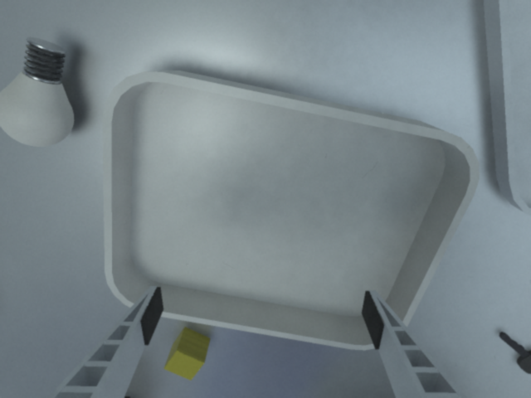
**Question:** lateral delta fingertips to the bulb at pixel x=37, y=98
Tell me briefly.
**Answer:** Laterally, the bulb at pixel x=37, y=98 lies away from the gripper tips by 0.113m left.

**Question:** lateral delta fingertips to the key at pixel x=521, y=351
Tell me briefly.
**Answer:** Laterally, the key at pixel x=521, y=351 lies away from the gripper tips by 0.203m right.

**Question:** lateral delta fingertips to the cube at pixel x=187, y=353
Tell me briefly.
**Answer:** Laterally, the cube at pixel x=187, y=353 lies away from the gripper tips by 0.057m left.

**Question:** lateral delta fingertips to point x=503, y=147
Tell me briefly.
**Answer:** Laterally, point x=503, y=147 lies away from the gripper tips by 0.136m right.

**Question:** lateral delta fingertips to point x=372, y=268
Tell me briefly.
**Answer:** Laterally, point x=372, y=268 lies away from the gripper tips by 0.076m right.

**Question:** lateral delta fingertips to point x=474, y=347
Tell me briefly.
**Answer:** Laterally, point x=474, y=347 lies away from the gripper tips by 0.169m right.

